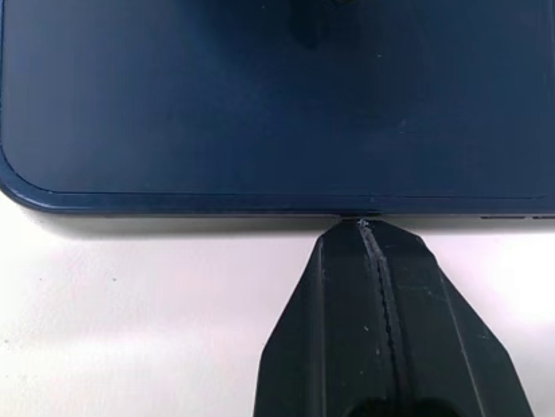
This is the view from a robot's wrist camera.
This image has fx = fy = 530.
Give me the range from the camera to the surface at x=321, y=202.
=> 0.093 m
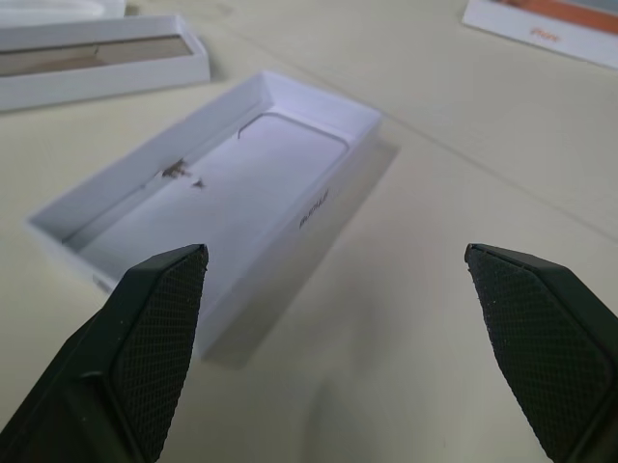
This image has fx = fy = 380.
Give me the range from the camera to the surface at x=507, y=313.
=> 0.083 m
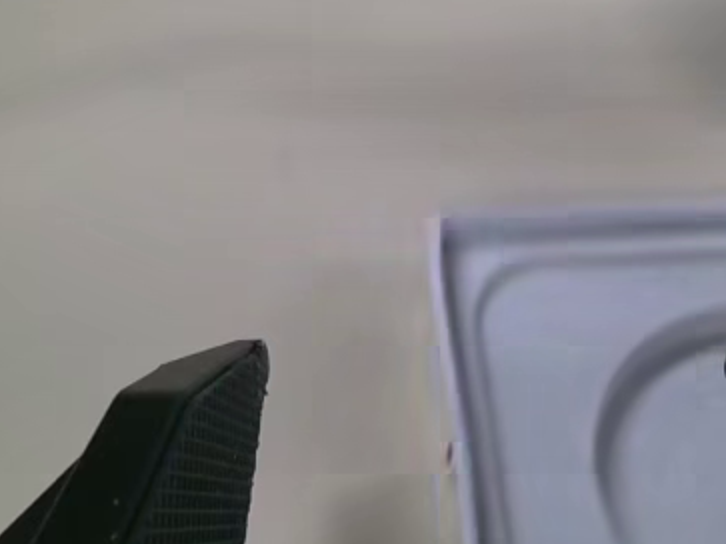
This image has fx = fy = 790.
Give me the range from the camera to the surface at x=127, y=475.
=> 0.067 m
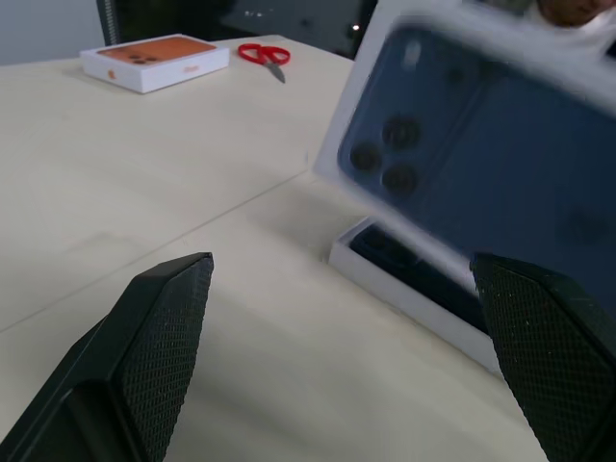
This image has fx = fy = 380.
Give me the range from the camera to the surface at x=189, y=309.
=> 0.084 m
